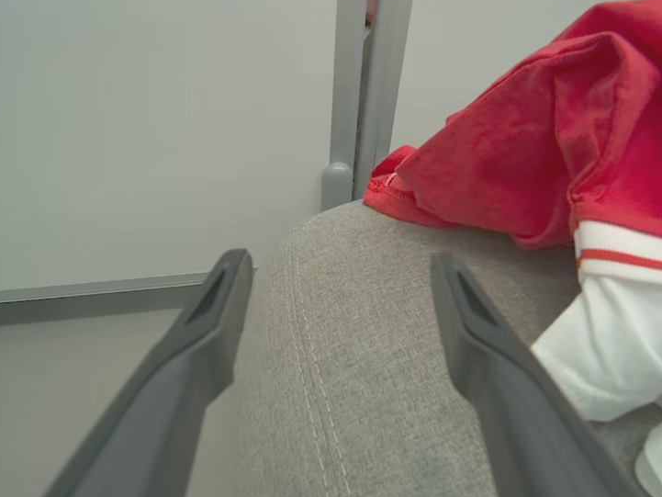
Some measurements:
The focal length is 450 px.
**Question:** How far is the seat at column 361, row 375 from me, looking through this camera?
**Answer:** Looks like 18.4 cm.

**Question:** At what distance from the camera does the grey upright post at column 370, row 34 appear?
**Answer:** Roughly 51.0 cm from the viewpoint.

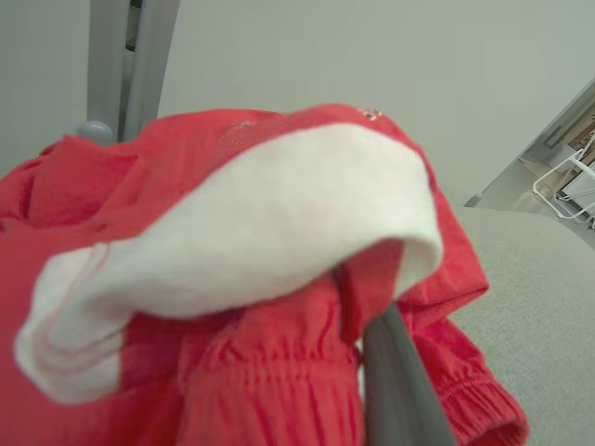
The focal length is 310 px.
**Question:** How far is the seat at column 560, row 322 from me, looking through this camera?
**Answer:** Looks like 26.6 cm.

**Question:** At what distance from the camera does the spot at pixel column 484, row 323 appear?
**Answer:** Roughly 21.4 cm from the viewpoint.

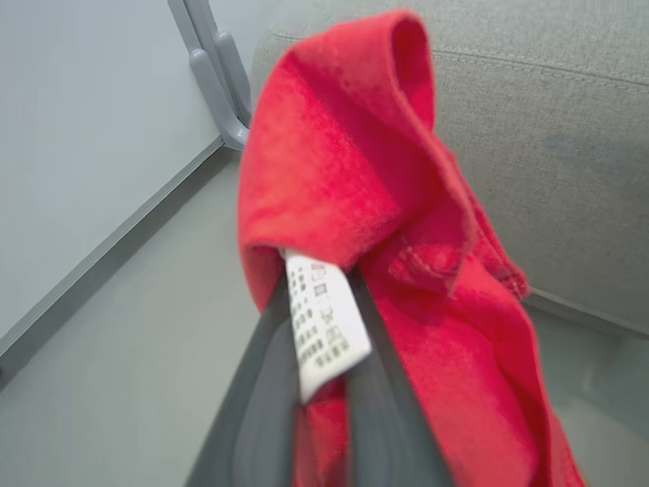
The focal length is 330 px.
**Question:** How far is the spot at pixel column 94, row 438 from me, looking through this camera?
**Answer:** Looks like 42.0 cm.

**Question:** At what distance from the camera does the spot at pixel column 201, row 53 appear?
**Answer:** Roughly 57.3 cm from the viewpoint.

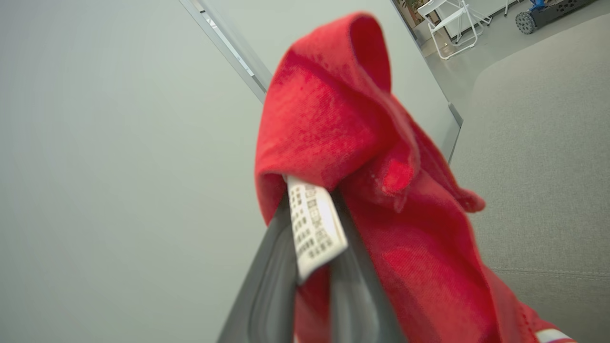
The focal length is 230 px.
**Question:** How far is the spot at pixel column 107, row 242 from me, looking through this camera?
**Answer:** Looks like 41.5 cm.

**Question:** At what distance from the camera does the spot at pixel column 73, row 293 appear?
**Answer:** Roughly 37.4 cm from the viewpoint.

